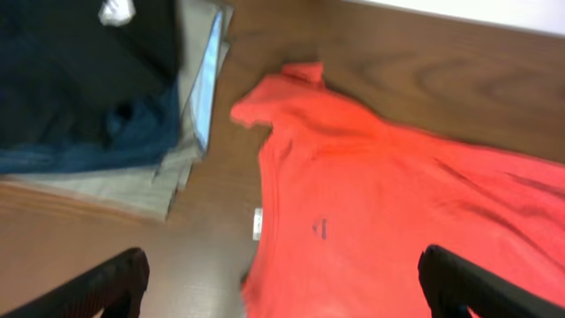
Moving the red cloth at pixel <380, 190> horizontally to reach the navy garment at pixel <142, 124>: right or left?
left

If the robot picked up the red cloth at pixel <380, 190>, which way would it have to carry it in the image to reach the navy garment at pixel <142, 124>, down or up?
up

